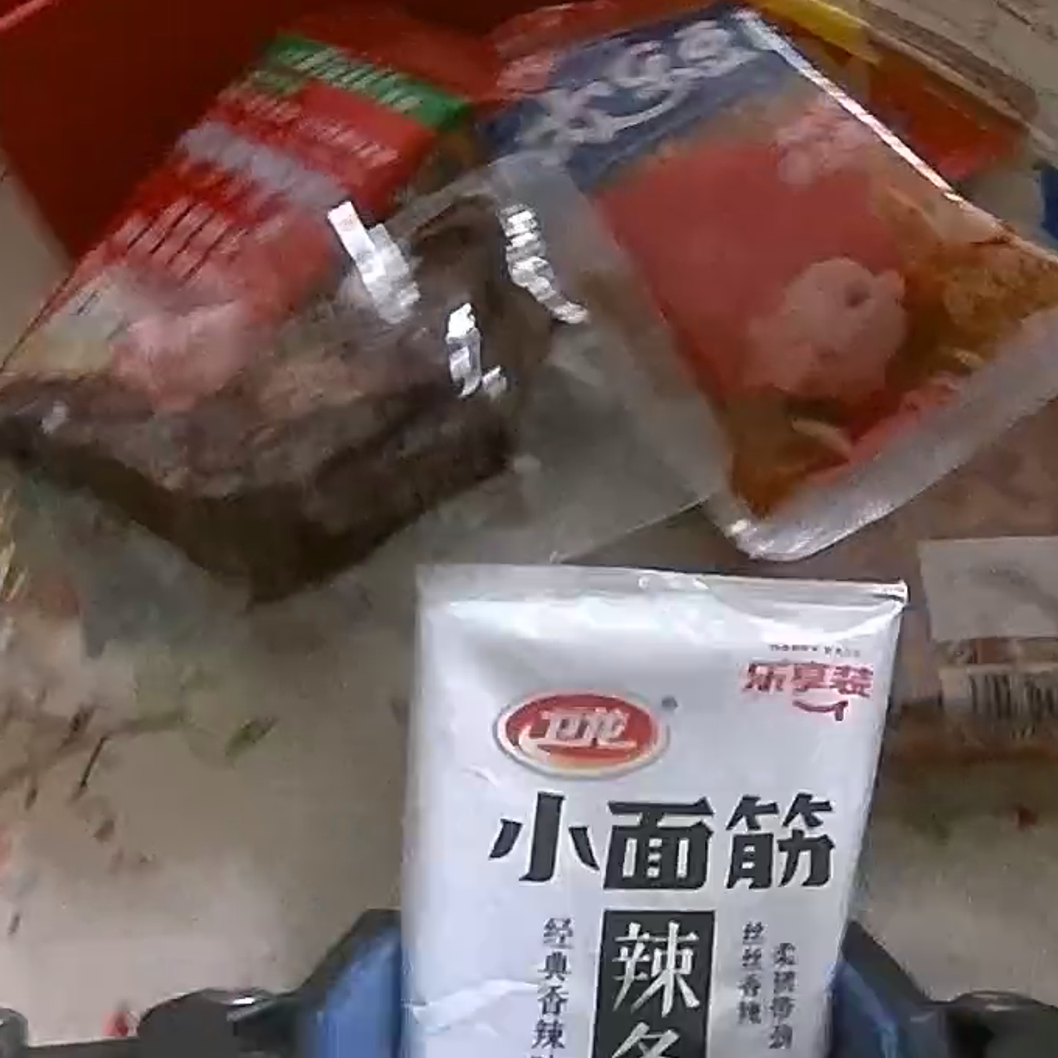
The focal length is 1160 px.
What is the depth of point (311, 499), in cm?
17.3
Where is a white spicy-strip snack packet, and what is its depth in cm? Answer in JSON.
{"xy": [639, 755], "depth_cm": 12.8}
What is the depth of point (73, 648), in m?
0.187
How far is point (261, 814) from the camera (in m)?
0.174
